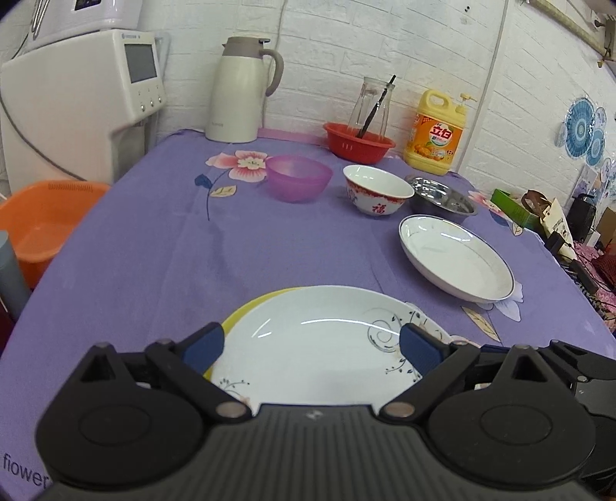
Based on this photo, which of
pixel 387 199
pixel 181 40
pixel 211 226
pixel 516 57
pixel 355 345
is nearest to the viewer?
pixel 355 345

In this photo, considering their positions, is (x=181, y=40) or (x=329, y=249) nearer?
(x=329, y=249)

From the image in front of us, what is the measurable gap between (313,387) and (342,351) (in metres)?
0.036

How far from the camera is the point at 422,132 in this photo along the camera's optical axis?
685 mm

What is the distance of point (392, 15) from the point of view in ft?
1.810

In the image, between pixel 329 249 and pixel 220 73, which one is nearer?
pixel 329 249

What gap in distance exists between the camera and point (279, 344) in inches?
7.31

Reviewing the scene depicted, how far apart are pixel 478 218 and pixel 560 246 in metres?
0.406

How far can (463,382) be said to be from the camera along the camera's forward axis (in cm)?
7.5

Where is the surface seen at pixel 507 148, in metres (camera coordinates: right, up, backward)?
(0.706, 0.395, -0.839)

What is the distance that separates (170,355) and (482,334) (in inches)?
11.46

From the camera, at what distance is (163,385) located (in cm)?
7.5

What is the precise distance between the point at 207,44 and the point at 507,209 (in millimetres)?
1097

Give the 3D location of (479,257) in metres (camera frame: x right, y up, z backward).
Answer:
(0.236, -0.003, -0.372)

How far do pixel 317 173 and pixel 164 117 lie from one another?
52.2 centimetres

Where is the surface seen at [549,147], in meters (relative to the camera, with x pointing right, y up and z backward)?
(0.979, 0.457, -0.843)

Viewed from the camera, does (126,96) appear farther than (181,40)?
No

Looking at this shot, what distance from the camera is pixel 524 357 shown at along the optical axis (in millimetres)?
75

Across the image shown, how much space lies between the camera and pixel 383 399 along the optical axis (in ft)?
0.569

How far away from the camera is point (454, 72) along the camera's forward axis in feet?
2.182

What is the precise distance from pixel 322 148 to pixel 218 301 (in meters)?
0.555

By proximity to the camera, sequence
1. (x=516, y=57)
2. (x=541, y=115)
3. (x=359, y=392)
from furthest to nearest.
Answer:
(x=541, y=115)
(x=516, y=57)
(x=359, y=392)

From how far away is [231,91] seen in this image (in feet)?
1.727
